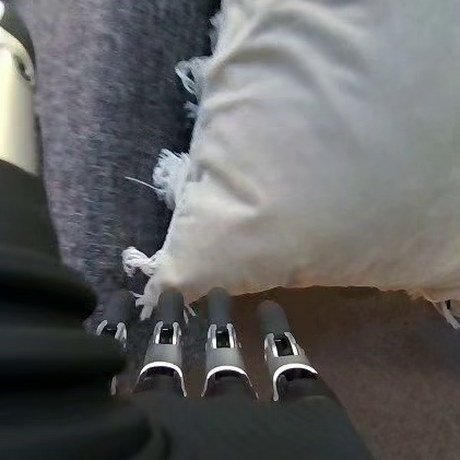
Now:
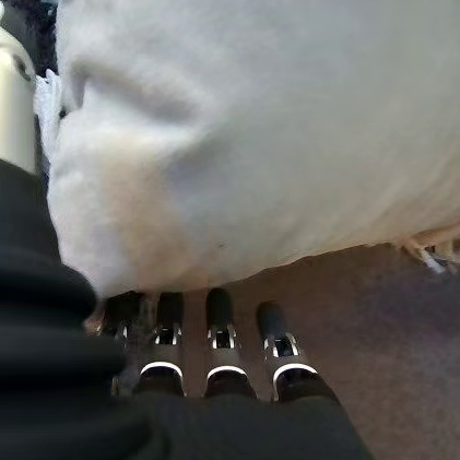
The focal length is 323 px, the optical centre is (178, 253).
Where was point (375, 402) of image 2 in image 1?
[385, 433]
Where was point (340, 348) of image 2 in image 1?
[363, 378]
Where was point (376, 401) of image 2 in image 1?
[386, 432]
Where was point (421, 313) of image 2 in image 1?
[438, 361]
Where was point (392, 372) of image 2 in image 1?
[405, 409]
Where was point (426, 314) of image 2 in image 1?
[443, 363]
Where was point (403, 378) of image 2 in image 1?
[414, 416]
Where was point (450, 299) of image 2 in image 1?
out of view
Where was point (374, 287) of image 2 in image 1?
[401, 331]
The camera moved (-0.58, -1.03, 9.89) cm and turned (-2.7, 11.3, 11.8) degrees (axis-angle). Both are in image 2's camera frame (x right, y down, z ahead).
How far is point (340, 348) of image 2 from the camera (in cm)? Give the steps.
In image 1: (363, 378)
Lens distortion: small
Corrected for the turn = (363, 378) rotated by (2.7, -11.3, -11.8) degrees = (302, 321)
Shift in x = 302 − 340 = -38 px
Pixels from centre = 302 − 178 = 124 px
Depth = (focal length × move right − pixels from centre × move ahead) ÷ shift = (323 × (-0.58) − 124 × 9.89) ÷ (-38) = (-187.34 − 1226.36) ÷ (-38) = -1413.7 ÷ (-38) = 37.2 cm
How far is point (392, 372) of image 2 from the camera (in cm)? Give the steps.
In image 1: (405, 409)
Lens distortion: small
Corrected for the turn = (405, 409) rotated by (2.7, -11.3, -11.8) degrees = (339, 338)
Shift in x = 339 − 392 = -53 px
Pixels from centre = 339 − 178 = 161 px
Depth = (focal length × move right − pixels from centre × move ahead) ÷ shift = (323 × (-0.58) − 161 × 9.89) ÷ (-53) = (-187.34 − 1592.29) ÷ (-53) = -1779.63 ÷ (-53) = 33.6 cm
